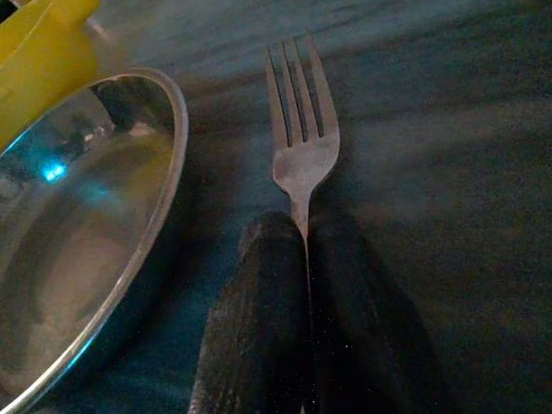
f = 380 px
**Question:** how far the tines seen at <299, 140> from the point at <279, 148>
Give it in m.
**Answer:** The real-world distance between the tines seen at <299, 140> and the point at <279, 148> is approximately 0.008 m.

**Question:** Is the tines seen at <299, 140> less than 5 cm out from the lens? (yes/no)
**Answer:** No.

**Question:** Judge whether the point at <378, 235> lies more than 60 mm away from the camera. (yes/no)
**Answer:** Yes.

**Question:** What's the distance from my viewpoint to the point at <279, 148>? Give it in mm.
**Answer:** The estimated depth of the point at <279, 148> from the camera is 127 mm.

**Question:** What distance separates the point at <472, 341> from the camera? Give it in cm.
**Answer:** From the viewpoint of this photo, the point at <472, 341> is 8.0 cm away.

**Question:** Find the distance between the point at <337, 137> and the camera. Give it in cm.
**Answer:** Relative to the camera, the point at <337, 137> sits at a depth of 11.7 cm.

